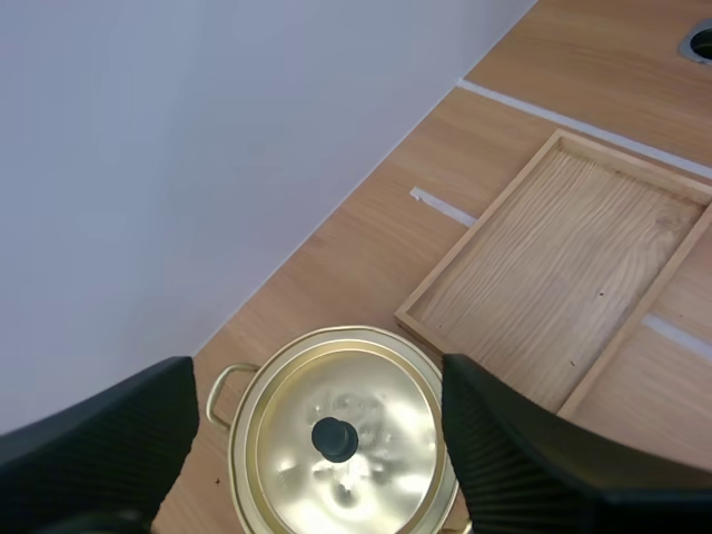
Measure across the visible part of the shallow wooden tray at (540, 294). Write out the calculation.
Actual size ≈ 15.6 cm
Edge pixels: (491, 206), (639, 319)
Apparent size = √((639 - 491)² + (319 - 206)²) = 186 px
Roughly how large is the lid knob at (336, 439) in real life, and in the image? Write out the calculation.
Actual size ≈ 3.0 cm
Edge pixels: (318, 421), (352, 455)
Apparent size = √((352 - 318)² + (455 - 421)²) = 48 px
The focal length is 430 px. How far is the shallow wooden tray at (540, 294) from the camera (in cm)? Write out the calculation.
Depth = focal length × actual size / apparent size = 430 × 15.6 / 186 = 36.1 cm
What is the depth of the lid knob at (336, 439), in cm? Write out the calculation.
Depth = focal length × actual size / apparent size = 430 × 3.0 / 48 = 26.9 cm
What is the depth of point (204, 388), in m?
0.417
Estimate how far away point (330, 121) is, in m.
0.412
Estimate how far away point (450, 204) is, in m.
0.453
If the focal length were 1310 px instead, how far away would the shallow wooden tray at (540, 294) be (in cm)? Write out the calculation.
Depth = focal length × actual size / apparent size = 1310 × 15.6 / 186 = 109.9 cm
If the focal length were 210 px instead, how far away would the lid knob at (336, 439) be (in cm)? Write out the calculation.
Depth = focal length × actual size / apparent size = 210 × 3.0 / 48 = 13.1 cm
